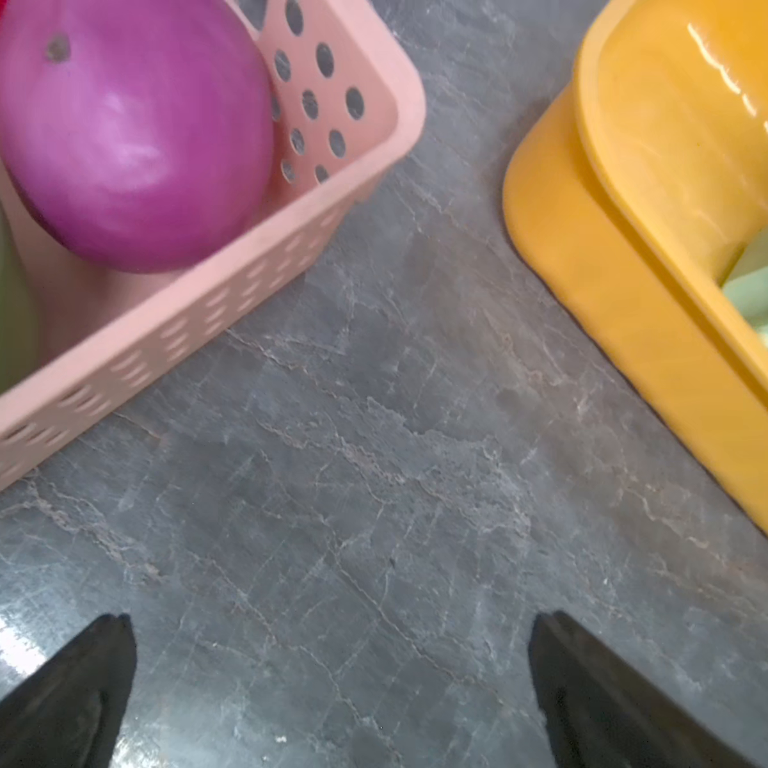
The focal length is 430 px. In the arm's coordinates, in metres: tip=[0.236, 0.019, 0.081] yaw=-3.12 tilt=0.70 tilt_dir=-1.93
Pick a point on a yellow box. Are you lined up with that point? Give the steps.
Yellow box: at (649, 334)
Going straight down, the gripper lands at: (271, 559)
Gap right in the picture ≈ 0.157 m
Gap up in the picture ≈ 0.086 m
Picture right, in the arm's axes = (cos(yaw), sin(yaw)) = (cos(-3.12), sin(-3.12)) = (-1.000, -0.022)
Picture up, in the arm's axes = (-sin(yaw), cos(yaw)) = (0.022, -1.000)
Move = gap right × picture right + gap up × picture up = 0.157 × (-1.000, -0.022) + 0.086 × (0.022, -1.000) = (-0.155, -0.089) m
New position = tip + move = (0.236, 0.019) + (-0.155, -0.089) = (0.081, -0.070) m
Length of the move = √((-0.155)² + (-0.089)²) = 0.179 m
Lined up (within 0.02 m)? 0.179 ≥ 0.02, so no
